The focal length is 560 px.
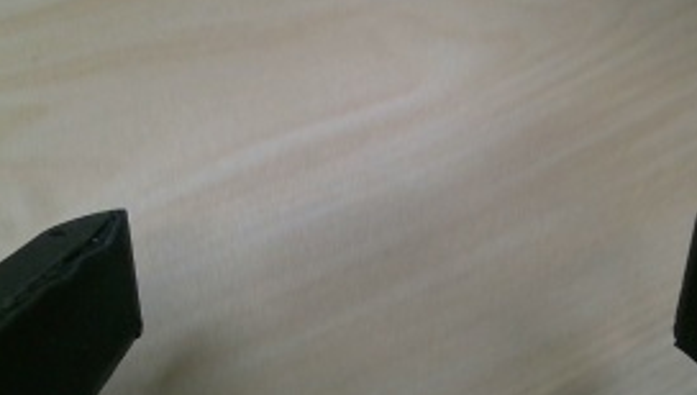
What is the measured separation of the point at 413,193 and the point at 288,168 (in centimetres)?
3.0

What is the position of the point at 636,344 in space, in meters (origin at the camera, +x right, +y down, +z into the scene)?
(0.062, 0.032, 0.117)

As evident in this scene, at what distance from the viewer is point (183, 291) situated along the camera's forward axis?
0.387ft

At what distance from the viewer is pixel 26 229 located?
0.397 feet

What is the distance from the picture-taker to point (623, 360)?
11.6 cm

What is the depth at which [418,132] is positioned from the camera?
0.14m

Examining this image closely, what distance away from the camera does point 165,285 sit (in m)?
0.12

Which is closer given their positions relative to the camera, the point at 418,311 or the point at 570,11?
the point at 418,311

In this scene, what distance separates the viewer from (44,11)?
149 mm

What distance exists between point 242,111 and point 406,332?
0.07m

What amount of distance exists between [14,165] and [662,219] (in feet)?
0.50

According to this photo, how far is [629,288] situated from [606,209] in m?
0.02

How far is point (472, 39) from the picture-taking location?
0.15 meters

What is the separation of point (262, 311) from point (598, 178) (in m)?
0.09

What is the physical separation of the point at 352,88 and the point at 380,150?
0.75 inches

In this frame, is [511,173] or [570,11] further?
[570,11]

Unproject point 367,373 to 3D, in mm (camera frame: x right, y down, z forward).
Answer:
(4, 36, 112)

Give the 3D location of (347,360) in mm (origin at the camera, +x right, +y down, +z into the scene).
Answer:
(0, 33, 113)

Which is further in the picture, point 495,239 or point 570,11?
point 570,11

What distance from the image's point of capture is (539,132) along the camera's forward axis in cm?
14.0

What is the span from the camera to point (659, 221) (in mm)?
131
